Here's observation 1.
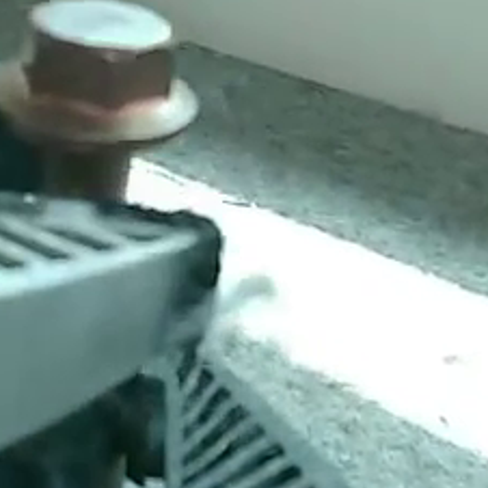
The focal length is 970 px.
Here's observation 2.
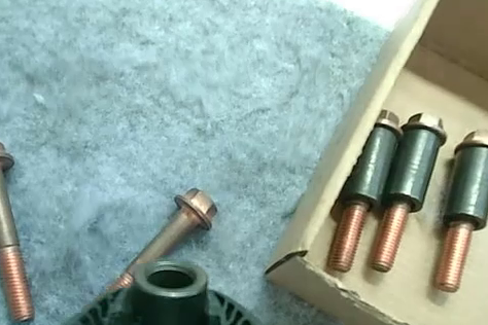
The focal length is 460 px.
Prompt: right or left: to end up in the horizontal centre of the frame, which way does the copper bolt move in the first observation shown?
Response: Right.

